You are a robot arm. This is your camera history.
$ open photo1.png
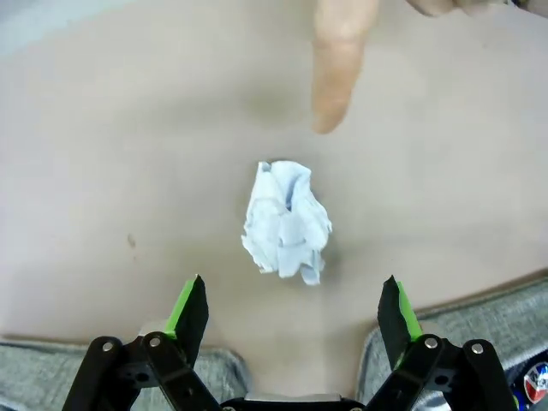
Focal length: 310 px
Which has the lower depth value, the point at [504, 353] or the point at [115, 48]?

The point at [504, 353].

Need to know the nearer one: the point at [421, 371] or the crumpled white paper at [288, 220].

The point at [421, 371].

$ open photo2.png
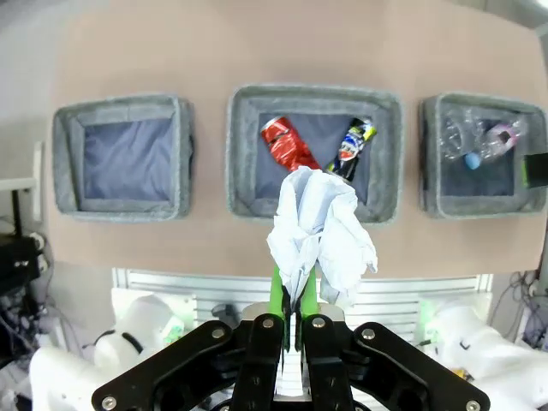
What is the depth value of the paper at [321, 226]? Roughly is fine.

5in.

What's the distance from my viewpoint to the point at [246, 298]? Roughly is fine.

30in.

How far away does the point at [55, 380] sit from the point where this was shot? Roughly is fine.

15in.

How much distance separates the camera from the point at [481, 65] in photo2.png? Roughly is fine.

20in.

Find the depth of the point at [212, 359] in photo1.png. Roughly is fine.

8in.

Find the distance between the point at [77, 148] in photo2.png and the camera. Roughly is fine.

22in.

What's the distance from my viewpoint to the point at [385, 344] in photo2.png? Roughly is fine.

4in.

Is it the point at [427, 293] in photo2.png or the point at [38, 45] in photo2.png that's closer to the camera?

The point at [427, 293] in photo2.png.

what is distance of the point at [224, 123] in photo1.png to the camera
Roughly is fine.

7in.

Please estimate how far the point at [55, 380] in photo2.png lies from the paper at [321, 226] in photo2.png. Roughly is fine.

22in.

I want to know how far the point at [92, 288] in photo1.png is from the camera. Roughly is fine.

8in.

